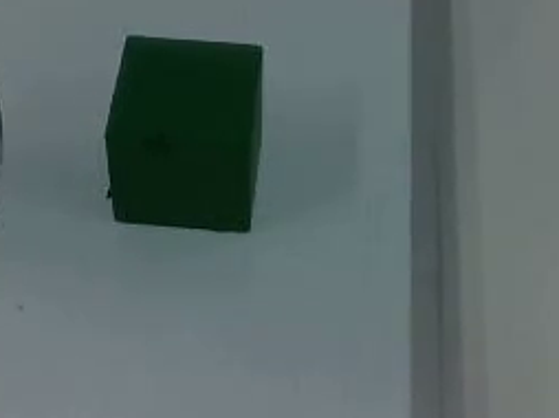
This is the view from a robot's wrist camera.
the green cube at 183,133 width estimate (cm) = 5.2
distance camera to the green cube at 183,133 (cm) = 44.9
